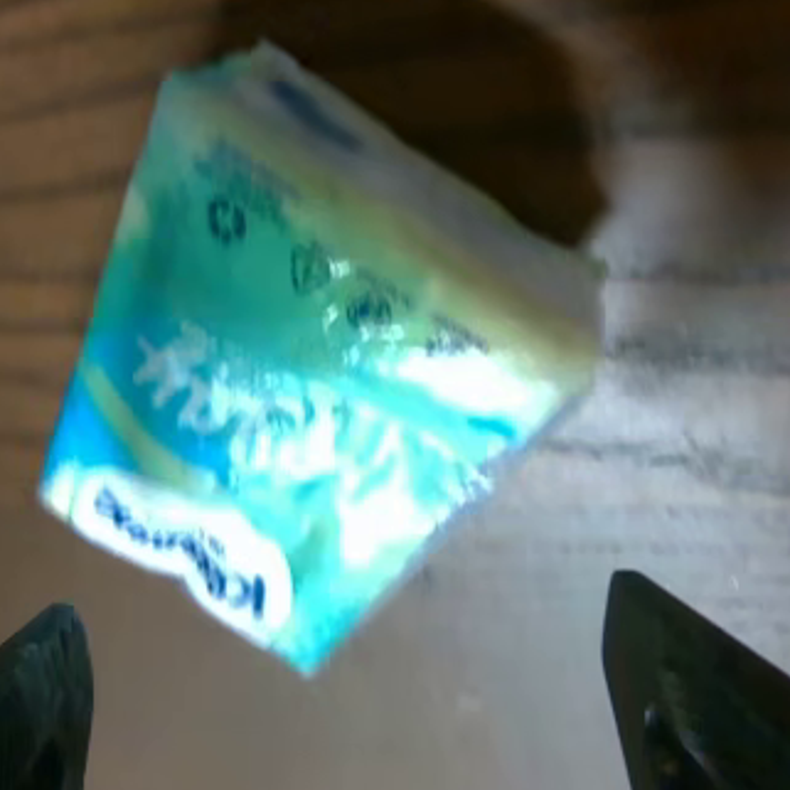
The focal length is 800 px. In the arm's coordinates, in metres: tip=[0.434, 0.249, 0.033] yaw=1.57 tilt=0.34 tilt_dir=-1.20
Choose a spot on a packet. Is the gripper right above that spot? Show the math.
Packet: at (343, 333)
Where the gripper would land: (337, 613)
Offset right in the picture ~ 0.000 m
Offset up in the picture ~ 0.040 m
Picture right, in the arm's axes = (cos(yaw), sin(yaw)) = (cos(1.57), sin(1.57)) = (0.001, 1.000)
Picture up, in the arm's axes = (-sin(yaw), cos(yaw)) = (-1.000, 0.001)
Move = offset right * picture right + offset up * picture up = 0.000 * (0.001, 1.000) + 0.040 * (-1.000, 0.001) = (-0.040, 0.000) m
Goal = tip + move = (0.434, 0.249) + (-0.040, 0.000) = (0.394, 0.249) m
Distance to move = sqrt((-0.040)**2 + 0.000**2) = 0.040 m
Lined up (within 0.02 m)? 0.040 >= 0.02, so no
